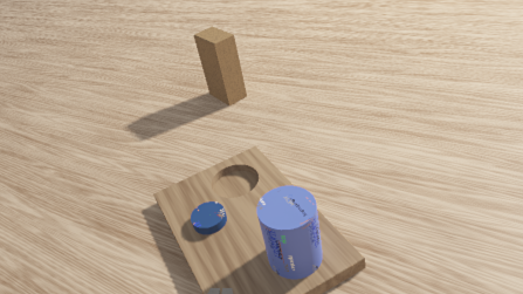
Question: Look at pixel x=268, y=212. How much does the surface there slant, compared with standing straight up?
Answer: About 90°.

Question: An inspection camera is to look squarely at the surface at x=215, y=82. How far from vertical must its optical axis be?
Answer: About 90°.

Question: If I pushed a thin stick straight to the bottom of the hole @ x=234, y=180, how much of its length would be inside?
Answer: About 9 mm.

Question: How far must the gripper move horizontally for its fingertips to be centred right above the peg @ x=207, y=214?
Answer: About 177 mm.

